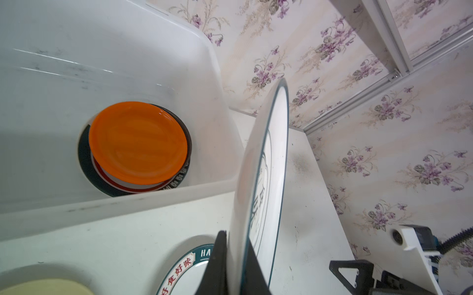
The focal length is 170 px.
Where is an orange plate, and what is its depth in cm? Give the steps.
Location: (137, 137)
Opposite edges: (128, 182), (148, 103)
Size in the image = √((148 − 128)² + (182 − 103)²) = 81 px
Physical size ≈ 14.3 cm
Distance from the camera = focal length × physical size ÷ size in the image = 170 × 14.3 ÷ 81 = 30.0 cm
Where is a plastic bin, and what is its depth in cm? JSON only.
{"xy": [89, 54], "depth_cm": 30.2}
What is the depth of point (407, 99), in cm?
58.4
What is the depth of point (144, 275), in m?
0.244
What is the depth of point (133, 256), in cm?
24.6
